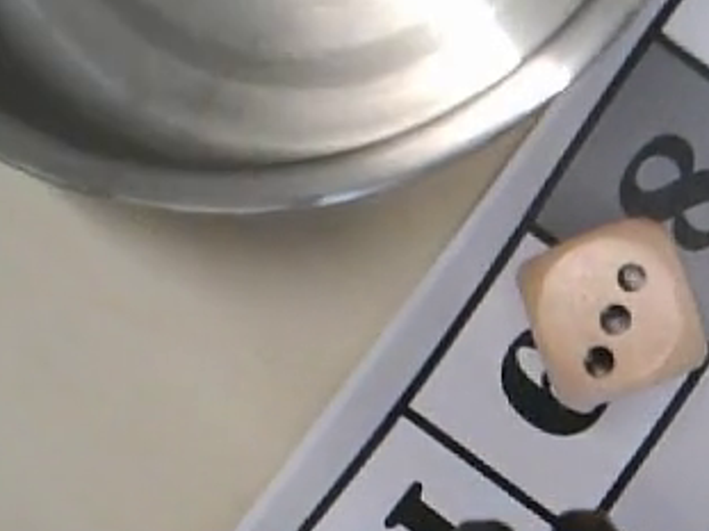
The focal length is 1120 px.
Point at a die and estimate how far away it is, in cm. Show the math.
Location: (609, 297)
Edge pixels: (533, 340), (687, 284)
Apparent size = √((687 − 533)² + (340 − 284)²) = 164 px
Actual size ≈ 2.9 cm
Distance from the camera = focal length × actual size / apparent size = 1120 × 2.9 / 164 = 19.8 cm
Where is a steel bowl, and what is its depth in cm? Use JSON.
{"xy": [213, 23], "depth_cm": 23.5}
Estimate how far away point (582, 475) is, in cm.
22.7
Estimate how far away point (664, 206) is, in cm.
22.7
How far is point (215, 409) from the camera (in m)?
0.24
